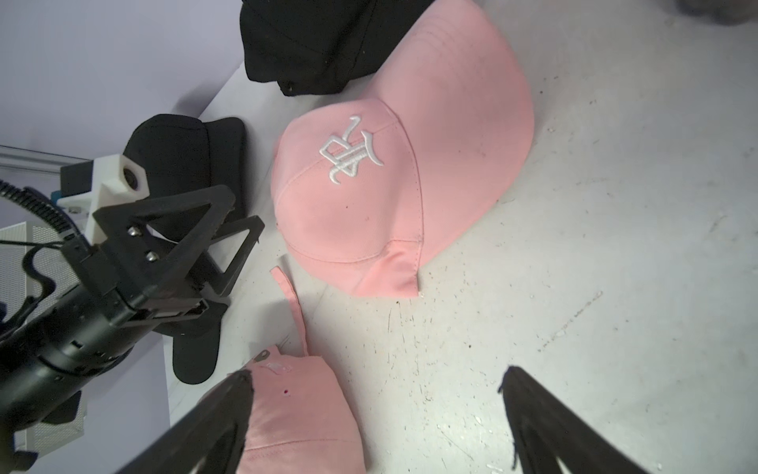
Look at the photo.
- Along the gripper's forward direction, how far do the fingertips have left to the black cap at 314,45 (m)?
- Only counting the approach direction, the black cap at 314,45 is forward of the fingertip plane by 0.23 metres.
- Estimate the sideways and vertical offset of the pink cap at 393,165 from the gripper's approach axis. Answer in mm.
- The sideways and vertical offset from the gripper's axis to the pink cap at 393,165 is 13 millimetres to the right and 41 millimetres up.
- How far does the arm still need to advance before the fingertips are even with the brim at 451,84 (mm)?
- Along the tool axis, the brim at 451,84 sits beyond the tool tip by 139 millimetres.
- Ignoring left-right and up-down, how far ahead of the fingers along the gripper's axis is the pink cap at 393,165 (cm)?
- Depth-wise, along the approach, the pink cap at 393,165 lies in front of the fingers by 14 centimetres.
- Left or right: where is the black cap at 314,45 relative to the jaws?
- Aligning the TCP with the black cap at 314,45 requires a shift to the left.
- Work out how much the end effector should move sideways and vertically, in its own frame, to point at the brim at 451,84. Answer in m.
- The in-plane displacement from the gripper axis to the brim at 451,84 amounts to 0.05 metres to the right and 0.09 metres up.
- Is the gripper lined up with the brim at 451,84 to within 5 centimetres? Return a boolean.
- False
